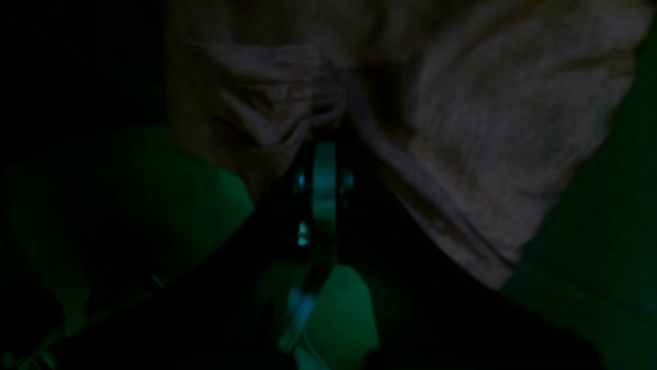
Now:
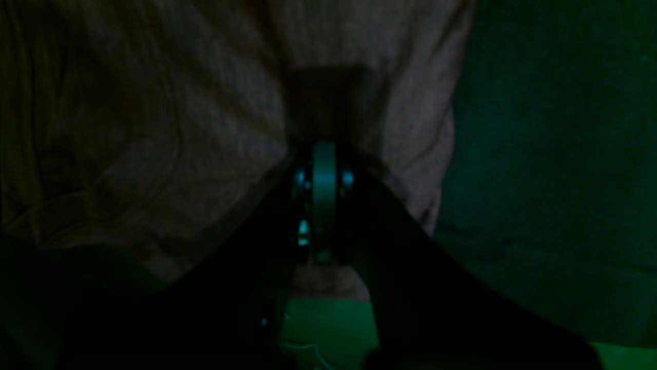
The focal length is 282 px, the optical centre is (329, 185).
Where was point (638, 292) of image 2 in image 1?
out of view
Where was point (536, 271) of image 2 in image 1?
[615, 332]
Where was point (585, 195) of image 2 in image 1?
out of view
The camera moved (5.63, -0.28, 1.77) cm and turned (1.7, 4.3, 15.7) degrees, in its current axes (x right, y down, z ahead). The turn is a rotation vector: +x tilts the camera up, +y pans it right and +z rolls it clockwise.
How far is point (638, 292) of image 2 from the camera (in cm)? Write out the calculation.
Match in image 1: out of view, so can't triangulate
Estimated depth ~ 14.2 cm
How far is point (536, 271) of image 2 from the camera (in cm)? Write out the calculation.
Match in image 1: (615, 332)
Lens distortion: too large to triangulate
Estimated depth ~ 14.5 cm
